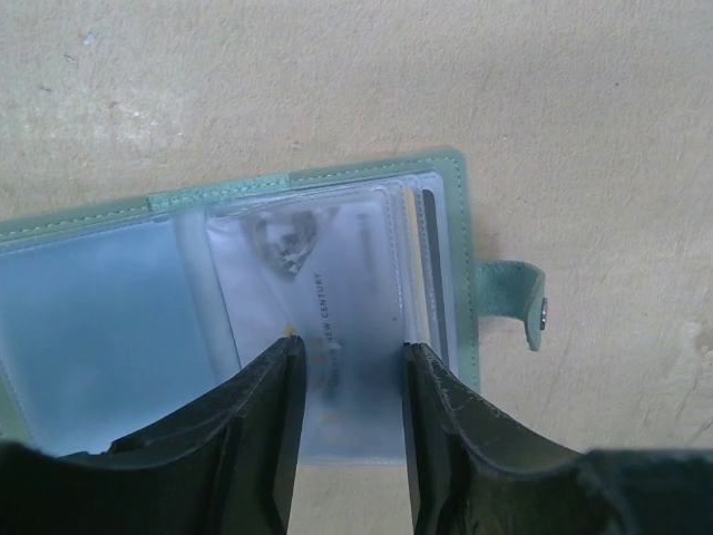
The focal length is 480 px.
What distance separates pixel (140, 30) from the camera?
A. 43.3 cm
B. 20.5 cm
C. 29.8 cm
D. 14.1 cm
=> D.
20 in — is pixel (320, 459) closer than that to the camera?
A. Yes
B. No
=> A.
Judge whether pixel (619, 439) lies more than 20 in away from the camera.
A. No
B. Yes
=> A.
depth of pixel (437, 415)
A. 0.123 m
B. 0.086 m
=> B.
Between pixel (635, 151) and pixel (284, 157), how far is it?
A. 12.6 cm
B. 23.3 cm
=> A.
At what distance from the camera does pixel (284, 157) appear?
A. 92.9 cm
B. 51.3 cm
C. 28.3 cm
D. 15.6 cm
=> D.
